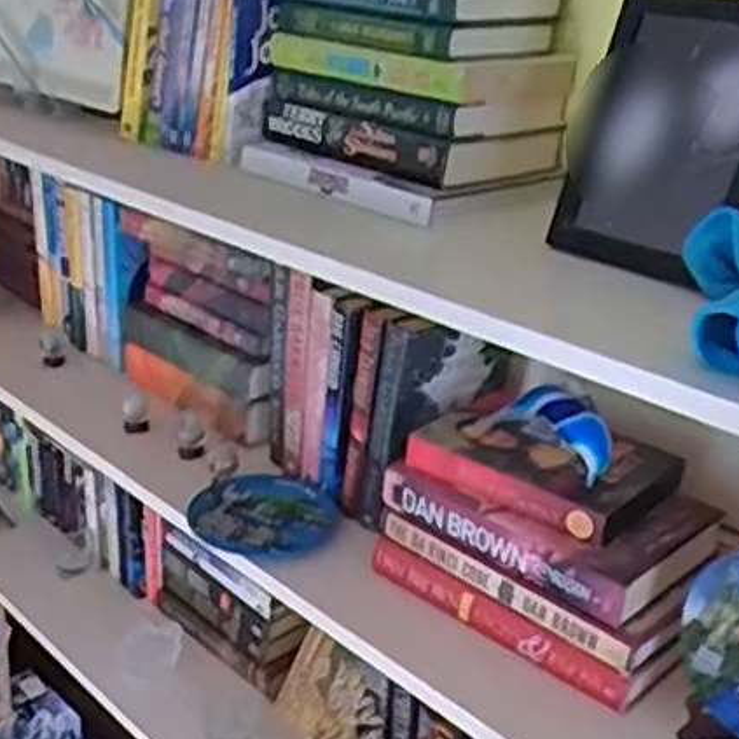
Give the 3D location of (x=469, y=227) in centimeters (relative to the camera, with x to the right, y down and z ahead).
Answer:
(8.2, -11.6, 85.2)

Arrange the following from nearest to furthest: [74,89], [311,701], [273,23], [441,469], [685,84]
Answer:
[685,84] → [441,469] → [273,23] → [311,701] → [74,89]

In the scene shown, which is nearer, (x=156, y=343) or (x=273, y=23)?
(x=273, y=23)

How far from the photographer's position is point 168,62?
100.2 cm

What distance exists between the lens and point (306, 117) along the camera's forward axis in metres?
0.960

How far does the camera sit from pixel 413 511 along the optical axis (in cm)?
85.5

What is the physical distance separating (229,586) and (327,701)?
9.14 inches

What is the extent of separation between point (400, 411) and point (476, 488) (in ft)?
0.361

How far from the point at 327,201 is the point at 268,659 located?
0.555 meters

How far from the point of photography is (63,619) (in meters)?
1.352

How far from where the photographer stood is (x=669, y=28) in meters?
0.744

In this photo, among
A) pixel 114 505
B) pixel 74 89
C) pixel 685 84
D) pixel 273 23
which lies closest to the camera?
pixel 685 84

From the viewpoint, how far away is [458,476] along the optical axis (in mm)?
841

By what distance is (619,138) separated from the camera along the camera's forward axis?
0.760 metres

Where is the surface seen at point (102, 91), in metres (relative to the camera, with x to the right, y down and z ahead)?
(-0.297, -0.308, 1.151)

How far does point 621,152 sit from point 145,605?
861 millimetres

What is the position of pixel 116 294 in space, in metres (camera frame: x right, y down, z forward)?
(-0.300, -0.089, 1.219)

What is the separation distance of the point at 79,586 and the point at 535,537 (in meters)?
0.768

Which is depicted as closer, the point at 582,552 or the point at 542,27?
the point at 582,552

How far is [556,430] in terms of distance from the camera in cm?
80.1

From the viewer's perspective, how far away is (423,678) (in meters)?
0.914

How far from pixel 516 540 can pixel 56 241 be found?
0.726 meters
